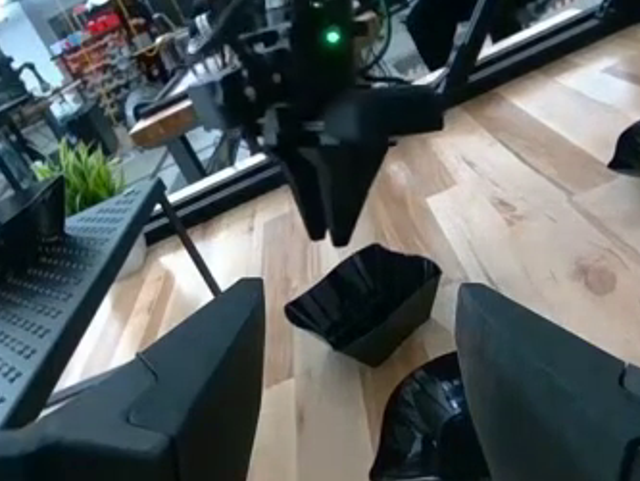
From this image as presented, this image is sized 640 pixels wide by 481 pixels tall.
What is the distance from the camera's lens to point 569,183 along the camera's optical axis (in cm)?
45.7

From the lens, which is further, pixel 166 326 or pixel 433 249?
pixel 166 326

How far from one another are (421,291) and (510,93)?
1.224ft

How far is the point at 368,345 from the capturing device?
1.227 feet

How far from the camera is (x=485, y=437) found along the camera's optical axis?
9.5 cm

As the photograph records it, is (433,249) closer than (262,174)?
Yes

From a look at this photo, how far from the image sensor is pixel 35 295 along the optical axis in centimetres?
38.7

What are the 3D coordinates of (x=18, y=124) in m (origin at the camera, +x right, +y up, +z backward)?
(-1.792, 0.692, -3.636)

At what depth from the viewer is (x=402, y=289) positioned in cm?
41.5

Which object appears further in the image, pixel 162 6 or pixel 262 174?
pixel 162 6

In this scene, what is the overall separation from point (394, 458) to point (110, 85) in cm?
392.0

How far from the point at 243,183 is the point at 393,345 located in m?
0.40

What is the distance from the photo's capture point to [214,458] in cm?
7.1

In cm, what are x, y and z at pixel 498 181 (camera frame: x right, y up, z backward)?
(14.7, 4.8, -50.9)

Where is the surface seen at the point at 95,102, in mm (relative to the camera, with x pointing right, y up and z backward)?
(-1382, 847, -3770)

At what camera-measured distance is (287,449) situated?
352 mm

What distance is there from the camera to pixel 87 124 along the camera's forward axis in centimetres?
372.1

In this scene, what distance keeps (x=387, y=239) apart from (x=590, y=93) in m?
0.26

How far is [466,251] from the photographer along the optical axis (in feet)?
1.45

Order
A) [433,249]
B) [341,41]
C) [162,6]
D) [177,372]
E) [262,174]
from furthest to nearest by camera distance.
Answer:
[162,6] > [262,174] > [433,249] > [341,41] > [177,372]

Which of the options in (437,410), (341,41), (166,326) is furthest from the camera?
(166,326)

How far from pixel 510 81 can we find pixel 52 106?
3651 millimetres

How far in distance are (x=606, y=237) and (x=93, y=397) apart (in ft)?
1.25
